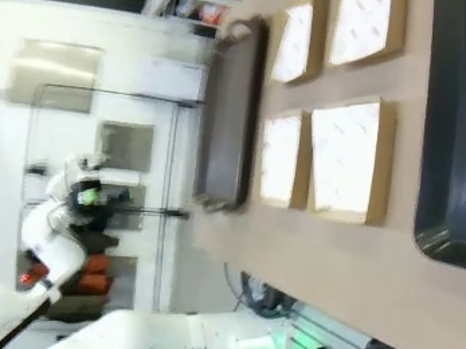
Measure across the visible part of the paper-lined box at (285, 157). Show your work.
Real size ≈ 15.0 cm
Edges: (282, 207), (289, 112)
Size in the image = √((289 - 282)² + (207 - 112)²) = 95 px
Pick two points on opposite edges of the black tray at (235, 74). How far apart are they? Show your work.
Real size ≈ 40.1 cm
Edges: (217, 208), (242, 22)
Size in the image = √((242 - 217)² + (208 - 22)²) = 188 px
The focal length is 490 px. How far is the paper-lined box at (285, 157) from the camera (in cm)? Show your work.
Distance from the camera = focal length · real size / size in the image = 490 · 15.0 / 95 = 77.4 cm
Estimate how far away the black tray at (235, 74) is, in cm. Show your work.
Distance from the camera = focal length · real size / size in the image = 490 · 40.1 / 188 = 104.5 cm
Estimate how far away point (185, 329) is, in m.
0.999
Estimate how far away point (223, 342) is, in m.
1.020
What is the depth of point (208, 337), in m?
1.011
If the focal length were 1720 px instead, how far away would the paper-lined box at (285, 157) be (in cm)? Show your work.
Distance from the camera = focal length · real size / size in the image = 1720 · 15.0 / 95 = 271.6 cm
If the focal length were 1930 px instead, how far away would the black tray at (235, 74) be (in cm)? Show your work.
Distance from the camera = focal length · real size / size in the image = 1930 · 40.1 / 188 = 411.7 cm
